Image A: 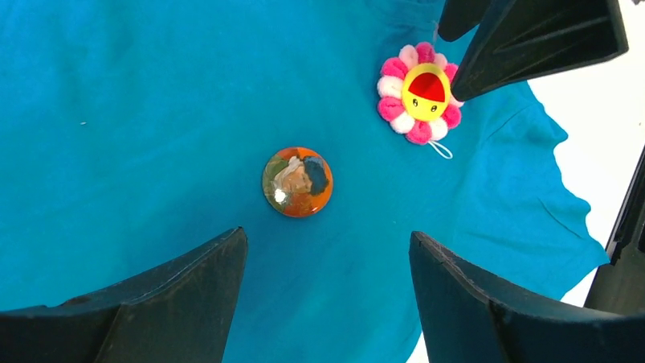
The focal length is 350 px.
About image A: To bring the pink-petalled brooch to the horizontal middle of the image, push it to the left.
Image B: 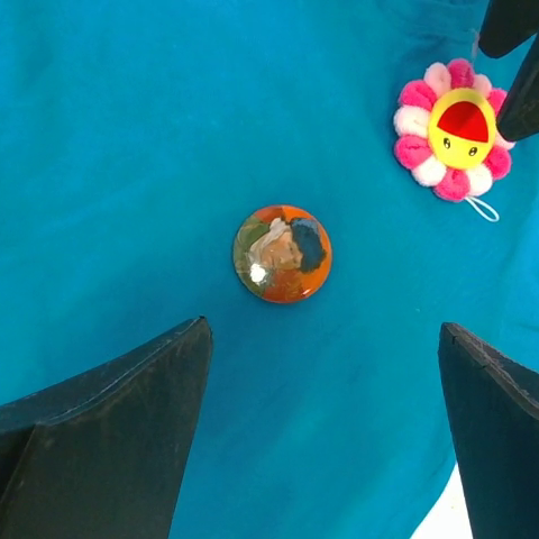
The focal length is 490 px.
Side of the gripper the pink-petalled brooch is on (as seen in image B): right
